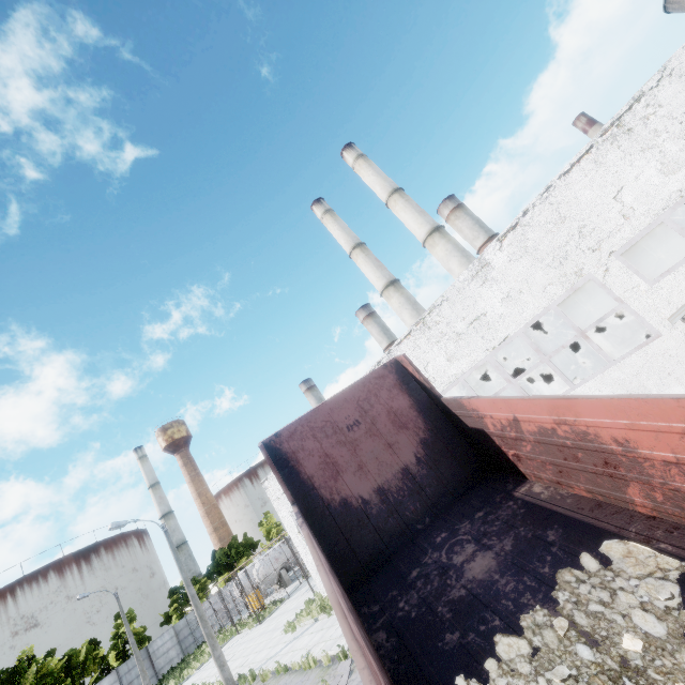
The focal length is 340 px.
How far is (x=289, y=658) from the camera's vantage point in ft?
51.4

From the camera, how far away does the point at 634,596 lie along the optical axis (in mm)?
2848

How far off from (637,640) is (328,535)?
12.1 feet

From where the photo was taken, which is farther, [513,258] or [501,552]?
[513,258]

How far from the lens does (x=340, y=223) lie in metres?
40.1

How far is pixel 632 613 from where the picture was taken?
2744mm

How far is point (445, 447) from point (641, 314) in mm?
7965

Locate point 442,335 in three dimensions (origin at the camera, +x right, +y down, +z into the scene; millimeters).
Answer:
(3906, -272, 13367)

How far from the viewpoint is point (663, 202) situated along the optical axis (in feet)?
29.5

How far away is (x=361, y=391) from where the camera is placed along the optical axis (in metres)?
6.41

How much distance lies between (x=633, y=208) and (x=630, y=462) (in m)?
9.28

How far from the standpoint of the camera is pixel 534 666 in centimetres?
277

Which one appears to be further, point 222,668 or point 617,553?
point 222,668

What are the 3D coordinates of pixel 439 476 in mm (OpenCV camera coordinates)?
(1610, 2232, 5691)

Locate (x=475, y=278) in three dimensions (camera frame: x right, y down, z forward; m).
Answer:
(4.78, -2.28, 12.28)

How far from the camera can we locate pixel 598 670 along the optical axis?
2.53m

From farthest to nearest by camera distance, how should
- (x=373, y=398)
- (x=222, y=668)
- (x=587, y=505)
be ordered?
1. (x=222, y=668)
2. (x=373, y=398)
3. (x=587, y=505)

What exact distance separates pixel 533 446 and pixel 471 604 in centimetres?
201

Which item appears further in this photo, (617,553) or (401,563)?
(401,563)

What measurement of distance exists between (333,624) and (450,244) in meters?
29.3

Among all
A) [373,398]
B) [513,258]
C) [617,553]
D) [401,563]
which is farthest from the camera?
[513,258]

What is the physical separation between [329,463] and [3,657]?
113 metres

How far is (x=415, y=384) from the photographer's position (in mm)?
6508
